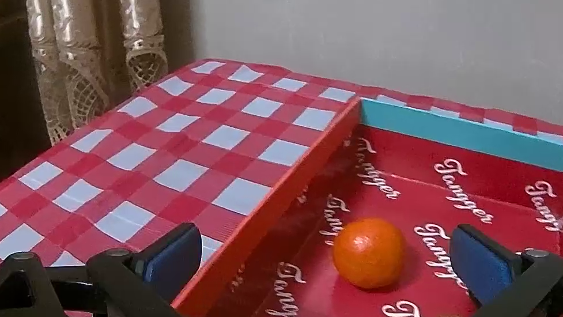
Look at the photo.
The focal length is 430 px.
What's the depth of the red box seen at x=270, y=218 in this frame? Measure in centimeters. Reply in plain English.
Along the camera's viewing axis, the red box seen at x=270, y=218 is 21.1 centimeters out.
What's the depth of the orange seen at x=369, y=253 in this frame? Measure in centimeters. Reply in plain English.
Along the camera's viewing axis, the orange seen at x=369, y=253 is 21.2 centimeters out.
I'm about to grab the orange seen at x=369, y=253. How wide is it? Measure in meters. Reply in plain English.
The real-world width of the orange seen at x=369, y=253 is close to 0.038 meters.
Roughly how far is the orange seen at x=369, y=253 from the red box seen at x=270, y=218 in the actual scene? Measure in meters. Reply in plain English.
Measured in 3D, the distance from the orange seen at x=369, y=253 to the red box seen at x=270, y=218 is 0.053 meters.
